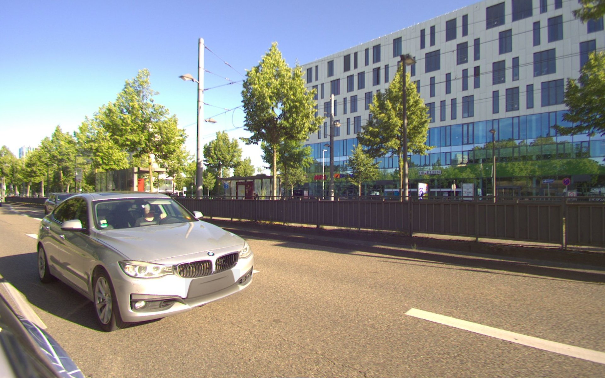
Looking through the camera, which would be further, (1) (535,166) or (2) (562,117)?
(1) (535,166)

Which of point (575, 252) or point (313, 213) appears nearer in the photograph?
point (575, 252)

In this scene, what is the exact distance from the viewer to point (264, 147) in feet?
85.5

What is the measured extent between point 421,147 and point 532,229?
45.4ft

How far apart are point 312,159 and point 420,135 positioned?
9707 mm

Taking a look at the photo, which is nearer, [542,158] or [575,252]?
[575,252]

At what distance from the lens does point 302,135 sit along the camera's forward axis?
11.5m

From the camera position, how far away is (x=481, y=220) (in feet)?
21.7

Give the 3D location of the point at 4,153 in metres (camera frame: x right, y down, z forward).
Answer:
(-60.52, -6.80, 64.79)

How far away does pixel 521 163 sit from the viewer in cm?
3633

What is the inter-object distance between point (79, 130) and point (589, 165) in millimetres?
47415

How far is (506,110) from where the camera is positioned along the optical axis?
123ft

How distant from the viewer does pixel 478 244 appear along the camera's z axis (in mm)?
6417

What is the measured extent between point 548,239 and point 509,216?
730 millimetres

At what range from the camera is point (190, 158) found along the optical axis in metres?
40.9

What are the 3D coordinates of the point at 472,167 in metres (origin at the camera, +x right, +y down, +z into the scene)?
(22.06, -2.55, 39.64)

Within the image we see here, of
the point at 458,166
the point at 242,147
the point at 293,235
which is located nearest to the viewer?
the point at 293,235

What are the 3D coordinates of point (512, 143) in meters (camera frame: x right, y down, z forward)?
(25.27, -5.14, 37.06)

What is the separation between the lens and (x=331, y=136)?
931 inches

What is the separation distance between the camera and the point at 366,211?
329 inches

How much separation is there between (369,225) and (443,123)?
3915 centimetres

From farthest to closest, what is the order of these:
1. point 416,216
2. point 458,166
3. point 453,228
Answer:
point 458,166, point 416,216, point 453,228

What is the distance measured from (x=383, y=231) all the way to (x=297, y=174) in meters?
34.1
